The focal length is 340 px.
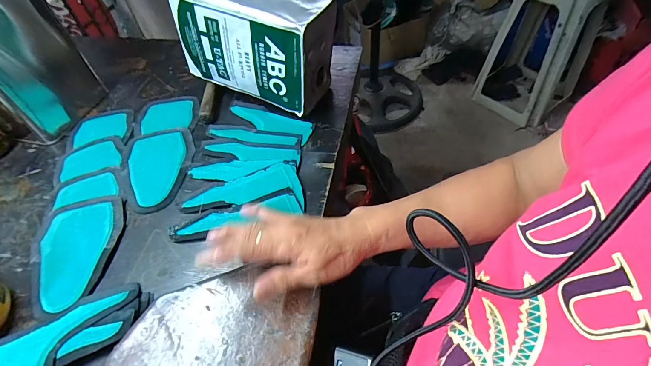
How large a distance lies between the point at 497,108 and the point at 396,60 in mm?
560

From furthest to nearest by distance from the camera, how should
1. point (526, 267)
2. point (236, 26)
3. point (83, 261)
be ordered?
point (236, 26)
point (83, 261)
point (526, 267)

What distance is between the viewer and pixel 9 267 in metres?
0.42

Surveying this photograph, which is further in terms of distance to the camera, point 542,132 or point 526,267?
point 542,132

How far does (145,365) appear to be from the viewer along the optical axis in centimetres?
31.7

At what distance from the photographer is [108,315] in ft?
1.17

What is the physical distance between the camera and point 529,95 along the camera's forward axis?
153.7 centimetres

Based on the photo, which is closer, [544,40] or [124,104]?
[124,104]

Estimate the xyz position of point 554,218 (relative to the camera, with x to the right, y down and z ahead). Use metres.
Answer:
(0.144, 0.022, 0.215)

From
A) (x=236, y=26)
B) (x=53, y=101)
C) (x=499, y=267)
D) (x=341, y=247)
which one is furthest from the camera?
(x=53, y=101)

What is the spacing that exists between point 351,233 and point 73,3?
2202mm

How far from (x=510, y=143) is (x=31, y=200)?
1599mm

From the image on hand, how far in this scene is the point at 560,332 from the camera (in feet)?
0.60

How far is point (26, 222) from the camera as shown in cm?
46.3

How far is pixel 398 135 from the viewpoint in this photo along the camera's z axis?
157.1 centimetres

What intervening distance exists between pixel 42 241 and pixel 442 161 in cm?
136.3

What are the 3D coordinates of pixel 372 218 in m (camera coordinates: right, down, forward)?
(0.050, 0.038, 0.358)

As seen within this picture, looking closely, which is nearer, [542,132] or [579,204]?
[579,204]

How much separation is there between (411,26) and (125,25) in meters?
1.69

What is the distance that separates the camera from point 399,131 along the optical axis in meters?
1.58

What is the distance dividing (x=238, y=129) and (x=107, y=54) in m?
0.41

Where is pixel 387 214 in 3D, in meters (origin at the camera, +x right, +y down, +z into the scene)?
(0.066, 0.034, 0.362)

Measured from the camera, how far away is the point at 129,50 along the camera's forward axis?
745 millimetres
